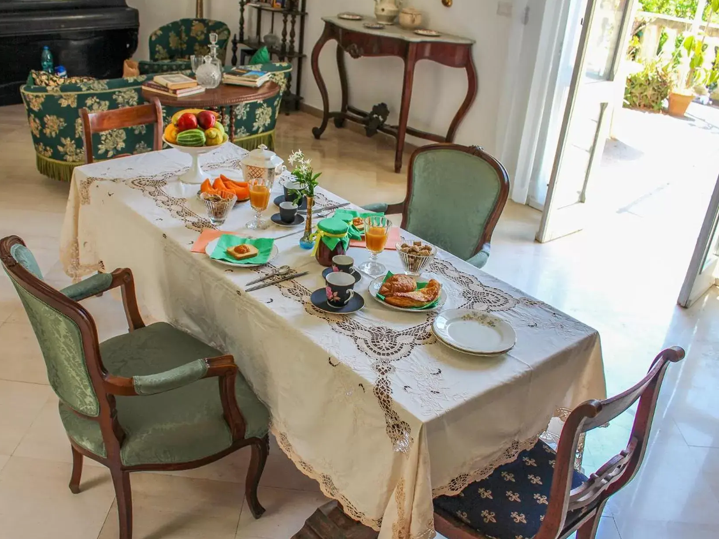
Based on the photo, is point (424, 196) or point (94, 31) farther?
point (94, 31)

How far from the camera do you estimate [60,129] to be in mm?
4090

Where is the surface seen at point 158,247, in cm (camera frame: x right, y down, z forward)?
(-67, -7, 237)

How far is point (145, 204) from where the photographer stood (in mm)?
2538

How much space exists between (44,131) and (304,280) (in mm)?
2735

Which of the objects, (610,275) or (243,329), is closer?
(243,329)

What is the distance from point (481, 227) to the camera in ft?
8.85

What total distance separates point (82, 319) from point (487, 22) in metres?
3.96

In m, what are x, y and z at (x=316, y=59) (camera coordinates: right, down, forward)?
(-0.34, -1.65, 5.62)

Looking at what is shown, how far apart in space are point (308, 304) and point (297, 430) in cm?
34

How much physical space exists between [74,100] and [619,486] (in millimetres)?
3468

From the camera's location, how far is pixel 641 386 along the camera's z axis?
5.23 feet

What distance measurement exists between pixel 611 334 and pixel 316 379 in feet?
6.72

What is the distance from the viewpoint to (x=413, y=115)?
561cm

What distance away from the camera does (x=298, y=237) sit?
240cm

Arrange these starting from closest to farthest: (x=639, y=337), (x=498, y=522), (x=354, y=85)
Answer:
(x=498, y=522)
(x=639, y=337)
(x=354, y=85)

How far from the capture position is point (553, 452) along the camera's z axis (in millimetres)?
1985

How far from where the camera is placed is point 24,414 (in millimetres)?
2565

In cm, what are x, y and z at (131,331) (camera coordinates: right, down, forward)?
(-75, 20, 233)

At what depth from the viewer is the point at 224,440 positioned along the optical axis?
6.50ft

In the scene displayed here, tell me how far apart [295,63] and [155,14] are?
1.54 m

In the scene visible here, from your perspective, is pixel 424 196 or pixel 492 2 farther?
pixel 492 2

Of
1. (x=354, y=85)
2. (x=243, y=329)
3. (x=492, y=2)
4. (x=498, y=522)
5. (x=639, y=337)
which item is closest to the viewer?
(x=498, y=522)
